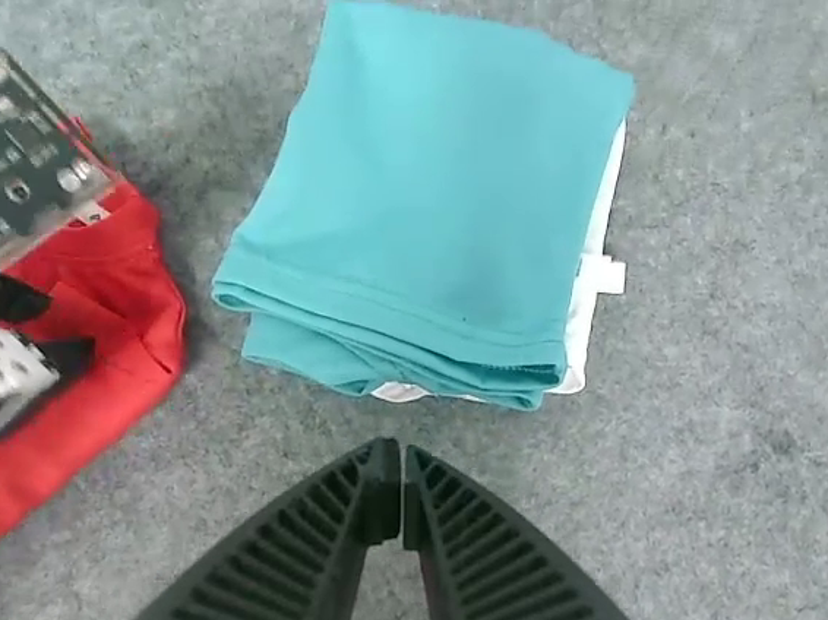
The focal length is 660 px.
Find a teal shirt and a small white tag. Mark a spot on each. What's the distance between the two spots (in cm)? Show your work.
Teal shirt: at (432, 205), depth: about 28.0 cm
Small white tag: at (601, 275), depth: about 29.4 cm
Gap in the image plane: about 8.0 cm
Depth gap = 29.4 - 28.0 = 1.4 cm
Straight-line distance = sqrt(gap in the image plane^2 + depth gap^2) = sqrt(8.0^2 + 1.4^2) = 8.1 cm
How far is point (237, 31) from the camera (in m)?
0.320
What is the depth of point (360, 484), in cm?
11.8
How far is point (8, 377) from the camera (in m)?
0.188
